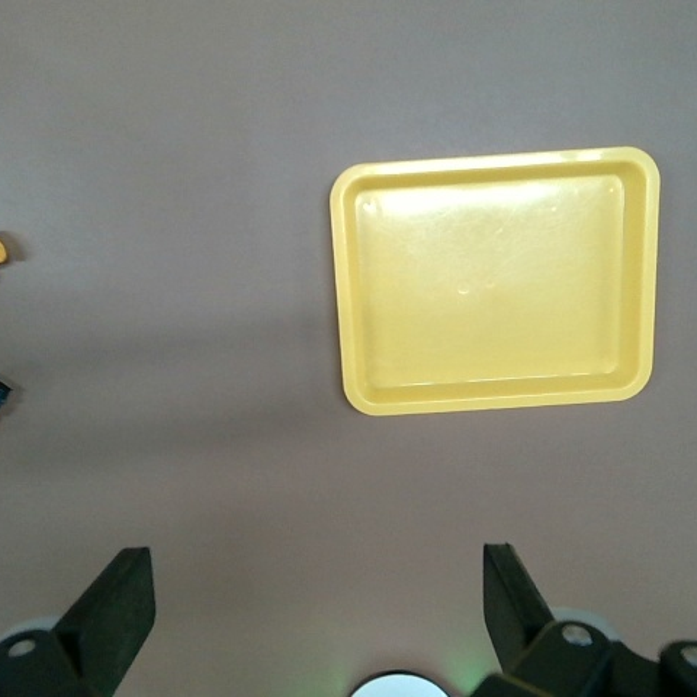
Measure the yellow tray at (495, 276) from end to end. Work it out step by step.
Actual size ≈ 32.9 cm
Edge pixels: (338, 292), (653, 271)
Size in the image = sqrt((653 - 338)^2 + (292 - 271)^2) = 316 px
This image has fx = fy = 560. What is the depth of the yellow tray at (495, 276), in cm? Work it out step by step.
Depth = focal length * actual size / size in the image = 560 * 32.9 / 316 = 58.3 cm
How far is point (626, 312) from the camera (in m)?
0.61
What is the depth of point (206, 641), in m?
0.70
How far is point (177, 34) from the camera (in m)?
0.56
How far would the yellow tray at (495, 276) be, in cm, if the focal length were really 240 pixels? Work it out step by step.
Depth = focal length * actual size / size in the image = 240 * 32.9 / 316 = 25.0 cm
